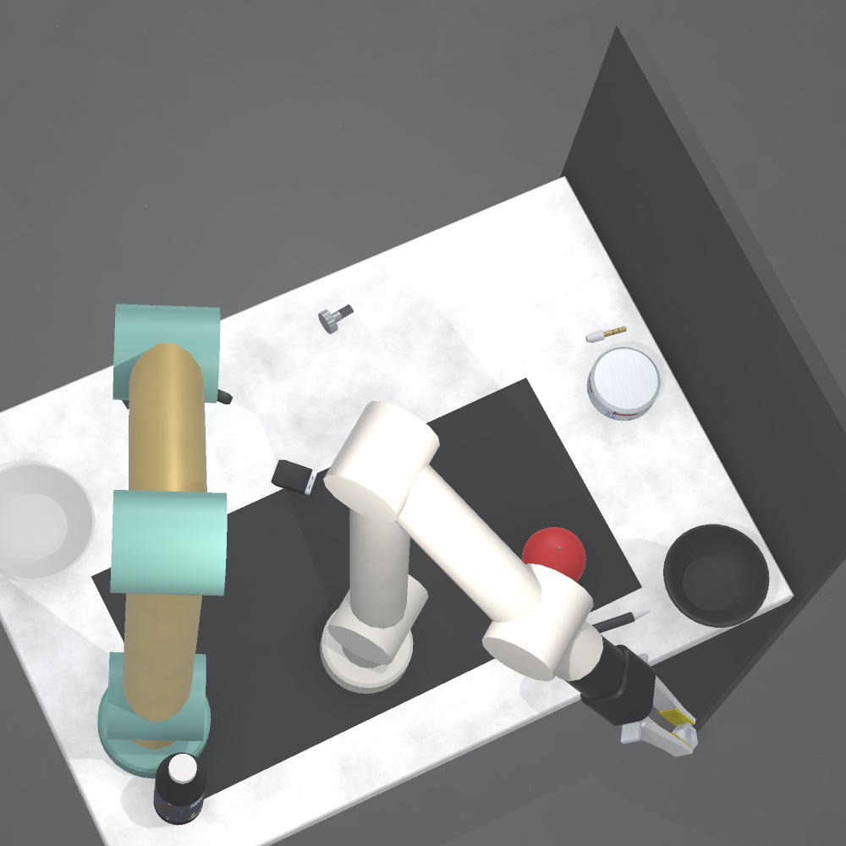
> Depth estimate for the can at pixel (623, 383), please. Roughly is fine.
About 3.4 metres
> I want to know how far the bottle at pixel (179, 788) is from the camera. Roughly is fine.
About 3.1 metres
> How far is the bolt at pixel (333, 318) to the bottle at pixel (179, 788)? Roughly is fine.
About 0.6 metres
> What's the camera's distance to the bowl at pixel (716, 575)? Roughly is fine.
About 3.4 metres
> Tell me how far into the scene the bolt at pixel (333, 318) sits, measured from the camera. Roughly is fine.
About 3.4 metres
